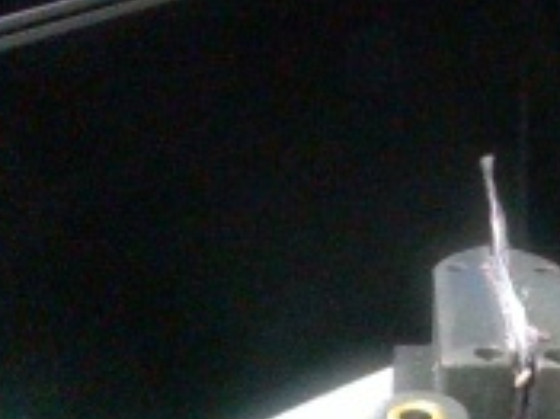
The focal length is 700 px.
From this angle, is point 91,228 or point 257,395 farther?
point 257,395

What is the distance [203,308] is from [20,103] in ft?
1.396

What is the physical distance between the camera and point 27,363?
1.208 meters

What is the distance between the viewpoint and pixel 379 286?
1.354m

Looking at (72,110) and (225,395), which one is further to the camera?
(225,395)

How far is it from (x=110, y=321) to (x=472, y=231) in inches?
27.69

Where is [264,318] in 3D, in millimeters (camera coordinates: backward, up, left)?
(-1301, -201, 25)

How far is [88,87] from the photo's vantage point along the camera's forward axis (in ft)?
3.727

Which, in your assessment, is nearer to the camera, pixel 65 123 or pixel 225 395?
pixel 65 123

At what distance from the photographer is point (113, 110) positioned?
3.780ft

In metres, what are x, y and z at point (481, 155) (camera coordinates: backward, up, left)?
(-1.357, 0.110, -0.402)

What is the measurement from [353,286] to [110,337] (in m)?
0.439

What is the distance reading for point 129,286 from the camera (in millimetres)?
1221

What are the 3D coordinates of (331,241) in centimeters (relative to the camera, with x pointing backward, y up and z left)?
(-130.3, -6.0, -9.8)

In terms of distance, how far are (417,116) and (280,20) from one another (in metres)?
0.305

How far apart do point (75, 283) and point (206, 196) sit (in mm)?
249

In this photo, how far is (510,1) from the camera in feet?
4.264

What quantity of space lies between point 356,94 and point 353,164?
0.125 meters

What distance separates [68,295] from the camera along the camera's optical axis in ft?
3.937

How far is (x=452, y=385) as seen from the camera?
76 mm

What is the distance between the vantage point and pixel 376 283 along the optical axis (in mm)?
1352
